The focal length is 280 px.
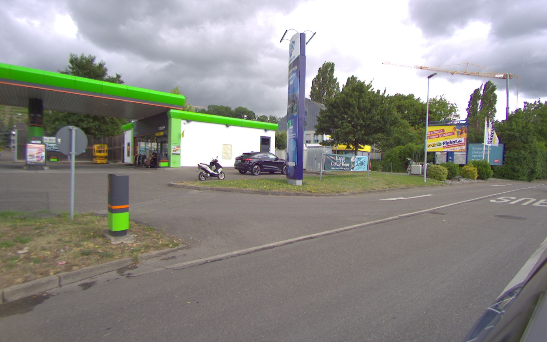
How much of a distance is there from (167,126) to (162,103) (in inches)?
69.6

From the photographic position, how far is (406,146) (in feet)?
142

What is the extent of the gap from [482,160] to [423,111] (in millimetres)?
32844

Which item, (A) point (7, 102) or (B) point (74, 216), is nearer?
(B) point (74, 216)

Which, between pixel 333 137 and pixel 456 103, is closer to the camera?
pixel 333 137

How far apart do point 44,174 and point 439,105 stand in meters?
65.2

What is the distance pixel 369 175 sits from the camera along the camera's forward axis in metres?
19.4

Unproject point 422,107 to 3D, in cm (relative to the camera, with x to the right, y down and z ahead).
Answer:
(3360, -1285, 6216)

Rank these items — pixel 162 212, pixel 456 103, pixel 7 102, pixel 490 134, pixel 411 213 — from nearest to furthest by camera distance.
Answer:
1. pixel 162 212
2. pixel 411 213
3. pixel 7 102
4. pixel 490 134
5. pixel 456 103

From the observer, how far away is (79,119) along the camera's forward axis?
34.6 meters

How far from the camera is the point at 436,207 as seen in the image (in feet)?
35.5

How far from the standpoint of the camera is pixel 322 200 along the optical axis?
10983mm

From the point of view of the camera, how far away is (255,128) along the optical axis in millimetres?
26009

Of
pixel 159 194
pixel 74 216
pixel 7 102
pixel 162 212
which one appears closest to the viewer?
pixel 74 216

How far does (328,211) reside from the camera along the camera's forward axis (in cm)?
891

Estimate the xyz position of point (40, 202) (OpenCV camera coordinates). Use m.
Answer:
(-6.20, 0.90, 7.65)

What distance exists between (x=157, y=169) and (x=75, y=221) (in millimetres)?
15510

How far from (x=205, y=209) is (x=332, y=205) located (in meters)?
4.50

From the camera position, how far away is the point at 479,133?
3827cm

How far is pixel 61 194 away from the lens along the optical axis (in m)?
8.93

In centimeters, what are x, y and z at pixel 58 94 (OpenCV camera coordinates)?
(-1345, -447, 1802)

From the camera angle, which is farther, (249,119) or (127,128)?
(127,128)

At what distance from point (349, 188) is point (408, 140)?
3690cm
